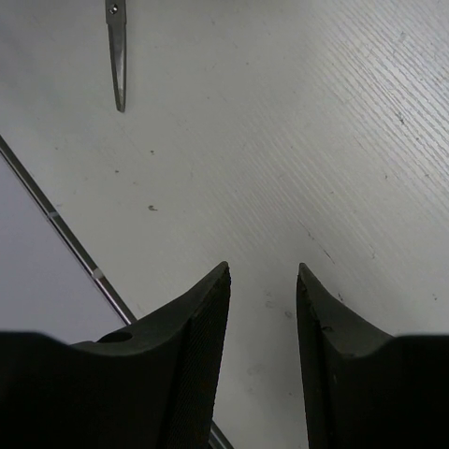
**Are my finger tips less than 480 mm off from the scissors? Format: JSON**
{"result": true}

